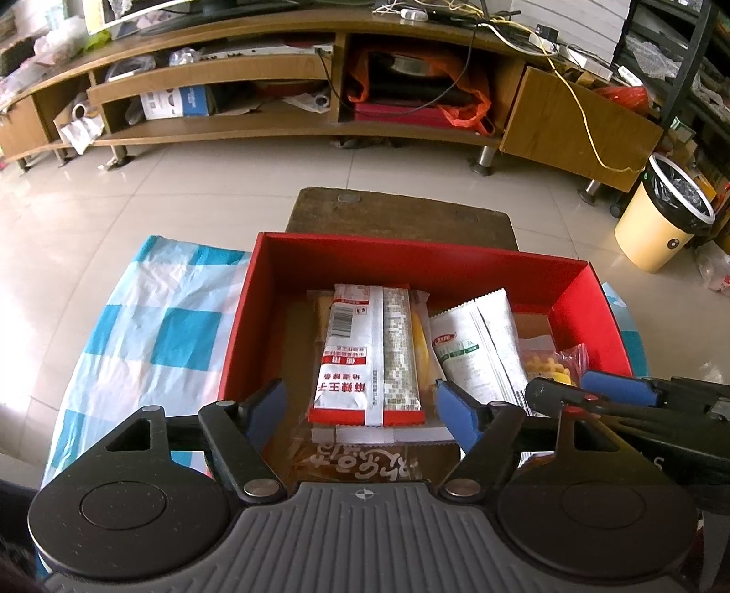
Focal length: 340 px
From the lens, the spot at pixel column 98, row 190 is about 75.2 cm away.
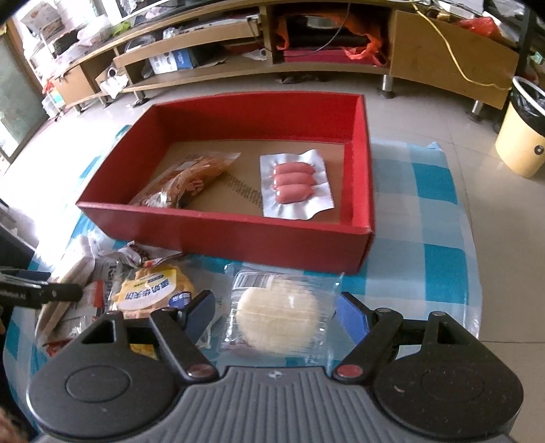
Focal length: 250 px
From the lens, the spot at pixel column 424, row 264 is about 20.3 cm away.
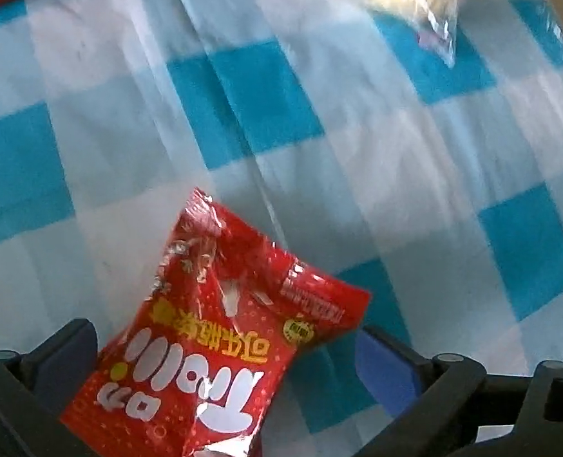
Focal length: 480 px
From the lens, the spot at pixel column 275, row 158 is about 19.8 cm away.
